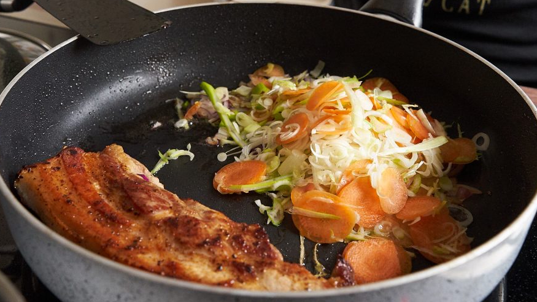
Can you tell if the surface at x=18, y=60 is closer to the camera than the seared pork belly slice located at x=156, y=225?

no

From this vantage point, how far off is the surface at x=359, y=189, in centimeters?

40.4

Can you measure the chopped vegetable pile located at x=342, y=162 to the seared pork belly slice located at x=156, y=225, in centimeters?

12.2

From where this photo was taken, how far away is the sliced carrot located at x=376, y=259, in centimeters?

36.0

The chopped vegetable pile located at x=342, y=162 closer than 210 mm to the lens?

no

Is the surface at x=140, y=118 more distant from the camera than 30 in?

no

